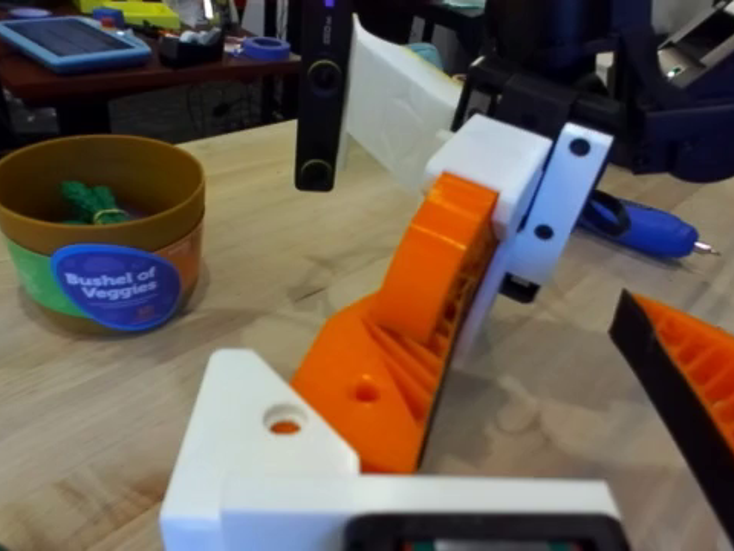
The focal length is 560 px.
More than 0.9 meters between the camera and the spot at pixel (465,409)? -> No.
how far between the blue screwdriver located at (646,228) and the spot at pixel (465,409)
In metres, please. -> 0.318
depth from camera for the white block located at (246,444)
In metres, please. -> 0.110
